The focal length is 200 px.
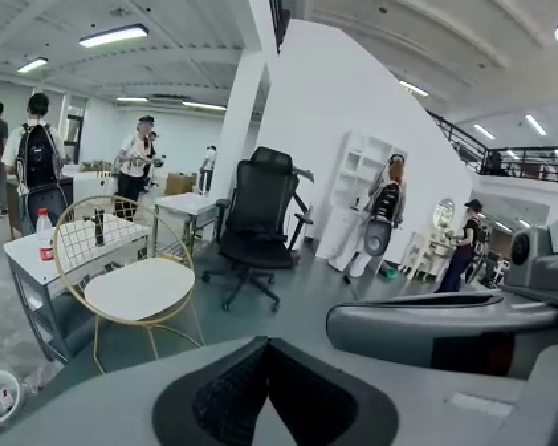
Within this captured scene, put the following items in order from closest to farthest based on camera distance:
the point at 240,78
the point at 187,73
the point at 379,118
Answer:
the point at 240,78, the point at 379,118, the point at 187,73

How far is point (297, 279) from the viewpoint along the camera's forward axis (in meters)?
1.99

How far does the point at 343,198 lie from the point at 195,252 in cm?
225.9

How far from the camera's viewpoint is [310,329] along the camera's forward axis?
1.31 metres

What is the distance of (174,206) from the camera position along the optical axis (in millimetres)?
1676

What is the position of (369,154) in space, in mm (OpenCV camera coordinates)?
(1356, -1036, 2837)

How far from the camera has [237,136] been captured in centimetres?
224.1

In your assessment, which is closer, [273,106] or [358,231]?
[358,231]

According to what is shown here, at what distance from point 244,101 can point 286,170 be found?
4.086ft

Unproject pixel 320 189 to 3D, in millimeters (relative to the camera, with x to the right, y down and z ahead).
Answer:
(645, -534, 3106)

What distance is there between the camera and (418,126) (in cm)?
284.2

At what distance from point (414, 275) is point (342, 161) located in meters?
2.28

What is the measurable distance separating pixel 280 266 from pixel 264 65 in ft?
7.88

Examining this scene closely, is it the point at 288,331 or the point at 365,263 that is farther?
the point at 365,263

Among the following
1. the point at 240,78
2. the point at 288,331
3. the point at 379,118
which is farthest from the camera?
the point at 379,118

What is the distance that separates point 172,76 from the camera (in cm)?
343.7

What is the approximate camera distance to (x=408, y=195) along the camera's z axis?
10.030 ft

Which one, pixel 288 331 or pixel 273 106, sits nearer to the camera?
pixel 288 331

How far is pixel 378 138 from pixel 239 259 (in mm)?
2758

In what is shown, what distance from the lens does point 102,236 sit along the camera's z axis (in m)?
0.73

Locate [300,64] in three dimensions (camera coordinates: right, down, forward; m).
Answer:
(0.366, -2.514, 2.740)

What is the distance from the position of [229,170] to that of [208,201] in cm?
46.1

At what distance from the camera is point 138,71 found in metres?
3.08
